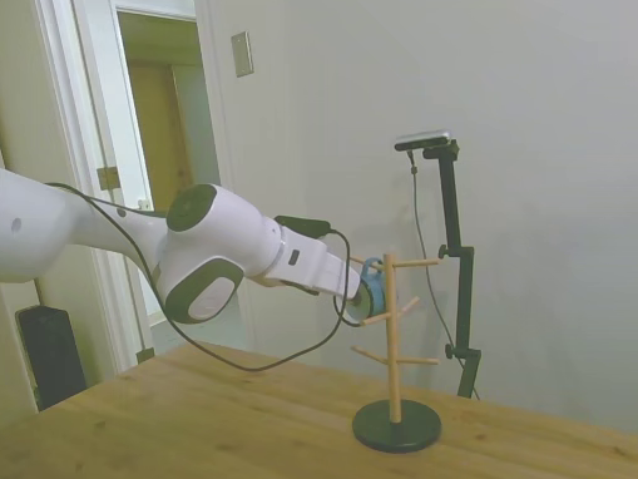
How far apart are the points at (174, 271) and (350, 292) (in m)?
0.243
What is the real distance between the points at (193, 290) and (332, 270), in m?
0.187
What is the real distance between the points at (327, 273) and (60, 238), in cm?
33.0
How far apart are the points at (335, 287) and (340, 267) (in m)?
0.028
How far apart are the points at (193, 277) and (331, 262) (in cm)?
18.5
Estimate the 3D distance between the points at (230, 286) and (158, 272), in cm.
9.3
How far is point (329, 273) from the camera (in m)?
0.649
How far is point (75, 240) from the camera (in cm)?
59.5
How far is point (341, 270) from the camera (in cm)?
65.9
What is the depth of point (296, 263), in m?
0.641
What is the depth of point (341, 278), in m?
0.661
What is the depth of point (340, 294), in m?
0.666
